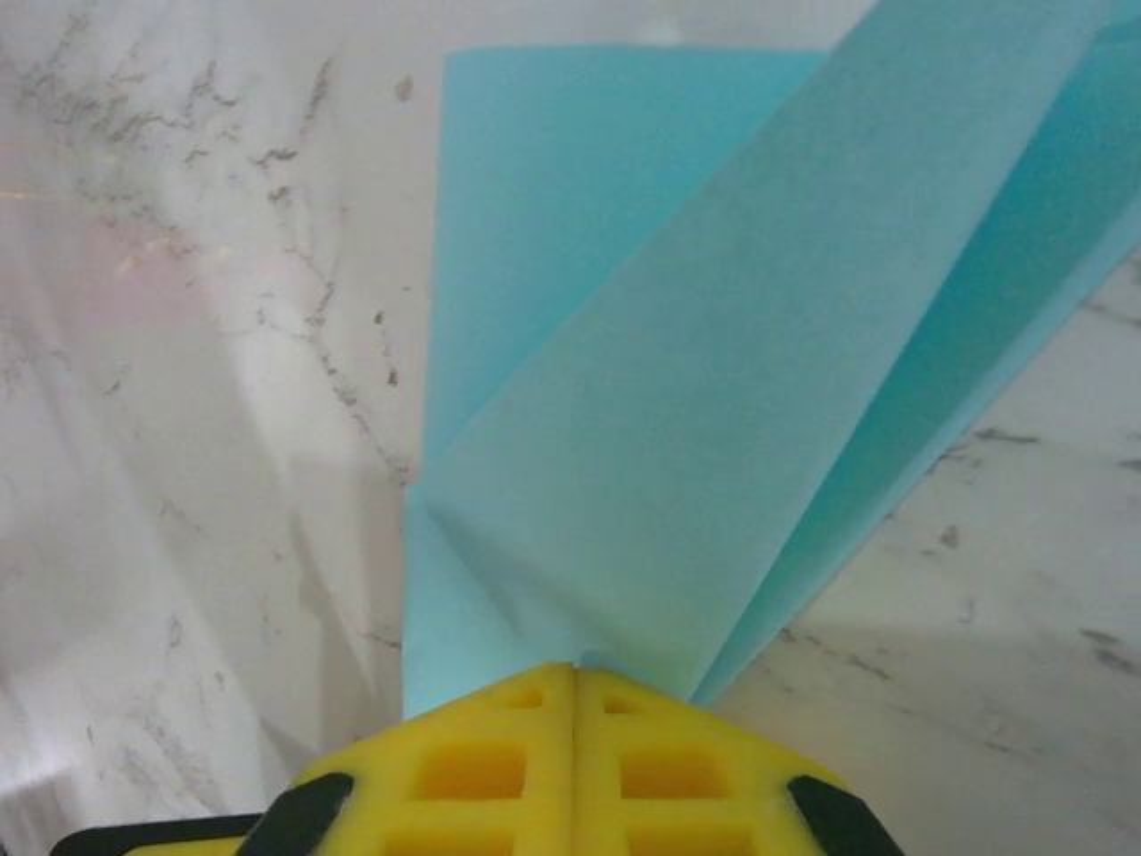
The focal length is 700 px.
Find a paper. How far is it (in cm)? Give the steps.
Position in the image: (738, 280)
Opposite edges: (771, 52), (771, 637)
Size in the image = 637 - 52 = 585 px
Physical size ≈ 6.2 cm
Depth = focal length · physical size / size in the image = 700 · 6.2 / 585 = 7.4 cm
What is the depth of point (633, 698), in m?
0.081
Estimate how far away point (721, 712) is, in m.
0.087
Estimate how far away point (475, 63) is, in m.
0.096
